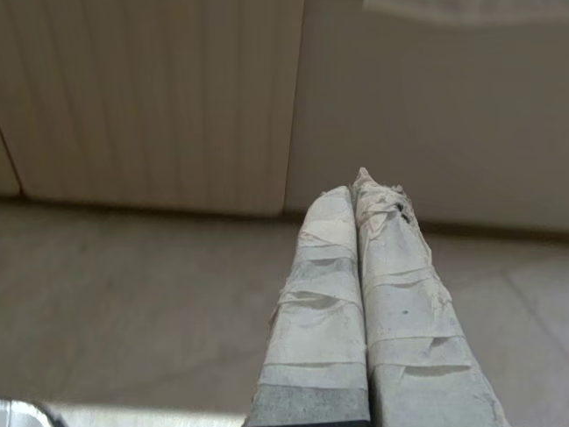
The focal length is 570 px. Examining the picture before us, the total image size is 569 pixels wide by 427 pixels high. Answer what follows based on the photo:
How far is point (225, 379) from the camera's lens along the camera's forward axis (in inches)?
31.55

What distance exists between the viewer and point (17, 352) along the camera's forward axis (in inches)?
31.94

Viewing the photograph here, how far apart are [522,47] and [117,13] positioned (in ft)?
1.676

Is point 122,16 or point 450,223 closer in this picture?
point 122,16

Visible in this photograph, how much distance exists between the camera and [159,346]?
32.67 inches

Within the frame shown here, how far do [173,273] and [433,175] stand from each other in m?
0.448

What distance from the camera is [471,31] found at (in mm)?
709

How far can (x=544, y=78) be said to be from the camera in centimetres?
75.4

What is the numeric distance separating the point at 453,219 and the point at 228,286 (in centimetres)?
40.3

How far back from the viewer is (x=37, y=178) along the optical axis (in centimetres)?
92.5

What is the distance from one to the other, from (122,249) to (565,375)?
2.419ft

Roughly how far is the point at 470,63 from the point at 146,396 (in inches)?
24.76

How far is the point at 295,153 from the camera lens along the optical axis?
865 mm

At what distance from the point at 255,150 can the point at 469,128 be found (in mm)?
318

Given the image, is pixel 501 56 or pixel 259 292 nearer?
pixel 501 56

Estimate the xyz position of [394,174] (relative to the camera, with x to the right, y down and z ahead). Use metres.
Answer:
(0.176, -0.062, 0.891)

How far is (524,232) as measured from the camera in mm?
988

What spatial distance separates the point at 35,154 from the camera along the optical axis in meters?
0.885

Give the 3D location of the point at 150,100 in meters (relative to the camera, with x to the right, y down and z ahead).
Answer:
(-0.185, -0.157, 0.798)

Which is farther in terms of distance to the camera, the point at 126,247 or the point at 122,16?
the point at 126,247

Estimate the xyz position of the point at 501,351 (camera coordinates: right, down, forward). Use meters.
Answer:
(0.341, 0.216, 0.862)
